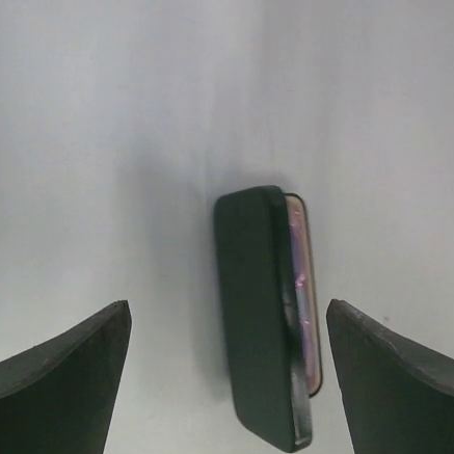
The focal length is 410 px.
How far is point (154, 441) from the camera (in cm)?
28.2
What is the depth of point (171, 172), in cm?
29.0
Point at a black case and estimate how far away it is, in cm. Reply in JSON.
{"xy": [252, 236], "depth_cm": 24.3}
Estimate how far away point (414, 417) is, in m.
0.080
